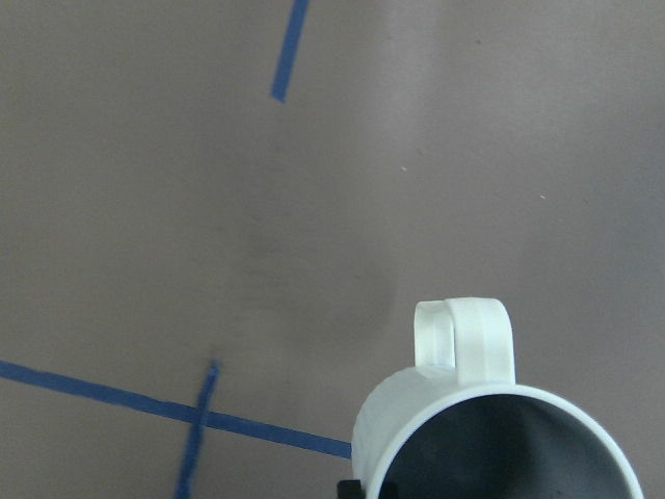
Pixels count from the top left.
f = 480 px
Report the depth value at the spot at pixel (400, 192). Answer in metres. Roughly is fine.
0.31 metres
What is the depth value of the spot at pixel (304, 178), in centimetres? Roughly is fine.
31 centimetres
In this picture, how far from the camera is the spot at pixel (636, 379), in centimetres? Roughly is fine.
33 centimetres
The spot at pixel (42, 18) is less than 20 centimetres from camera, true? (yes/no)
no
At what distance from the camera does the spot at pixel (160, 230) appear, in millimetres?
295 millimetres
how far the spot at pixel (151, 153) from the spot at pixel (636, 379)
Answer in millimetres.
354 millimetres
